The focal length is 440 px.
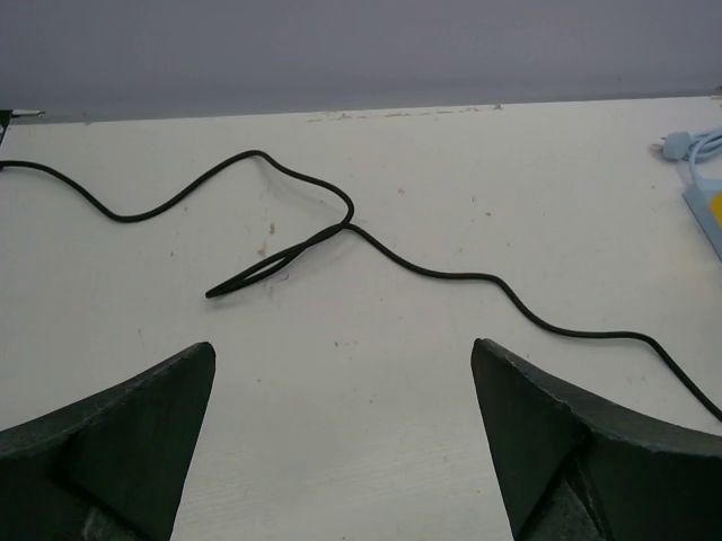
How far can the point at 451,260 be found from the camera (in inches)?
19.16

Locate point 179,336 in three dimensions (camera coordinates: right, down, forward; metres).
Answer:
(-0.176, 0.058, 0.410)

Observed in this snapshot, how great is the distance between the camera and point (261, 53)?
1.849ft

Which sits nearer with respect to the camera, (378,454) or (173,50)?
(378,454)

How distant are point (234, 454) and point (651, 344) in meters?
0.414

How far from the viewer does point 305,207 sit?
508mm

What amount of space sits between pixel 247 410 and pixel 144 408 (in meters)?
0.297

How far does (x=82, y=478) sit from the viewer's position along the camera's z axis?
7.6 cm

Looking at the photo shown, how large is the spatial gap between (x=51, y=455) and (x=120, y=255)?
0.438 m

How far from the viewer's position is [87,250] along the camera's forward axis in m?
0.450

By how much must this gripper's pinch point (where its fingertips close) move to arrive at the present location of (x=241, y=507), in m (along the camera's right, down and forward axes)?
(-0.090, 0.156, 0.189)

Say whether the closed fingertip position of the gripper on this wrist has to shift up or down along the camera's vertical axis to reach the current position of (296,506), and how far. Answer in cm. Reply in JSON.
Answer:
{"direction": "down", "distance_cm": 15.7}

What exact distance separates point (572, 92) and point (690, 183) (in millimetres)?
233

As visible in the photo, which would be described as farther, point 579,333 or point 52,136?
point 52,136

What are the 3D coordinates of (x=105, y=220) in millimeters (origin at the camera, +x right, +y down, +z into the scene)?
(-285, -59, 473)

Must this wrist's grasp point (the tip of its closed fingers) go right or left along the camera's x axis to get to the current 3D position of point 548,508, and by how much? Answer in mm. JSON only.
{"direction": "right", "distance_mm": 46}

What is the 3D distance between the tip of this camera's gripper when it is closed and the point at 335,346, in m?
0.274

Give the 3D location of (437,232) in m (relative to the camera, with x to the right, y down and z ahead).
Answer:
(0.079, -0.048, 0.506)

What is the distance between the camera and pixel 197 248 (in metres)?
0.465

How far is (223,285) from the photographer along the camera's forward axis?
423 mm

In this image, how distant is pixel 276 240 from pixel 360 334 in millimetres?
142

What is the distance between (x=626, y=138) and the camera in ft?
2.091

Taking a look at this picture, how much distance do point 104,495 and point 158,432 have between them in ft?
0.073

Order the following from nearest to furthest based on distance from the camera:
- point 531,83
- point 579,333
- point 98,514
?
point 98,514 → point 579,333 → point 531,83

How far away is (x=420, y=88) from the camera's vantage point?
0.650m

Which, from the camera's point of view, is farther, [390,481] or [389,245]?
[389,245]

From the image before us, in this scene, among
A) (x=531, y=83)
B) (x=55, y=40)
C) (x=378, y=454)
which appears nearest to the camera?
(x=378, y=454)
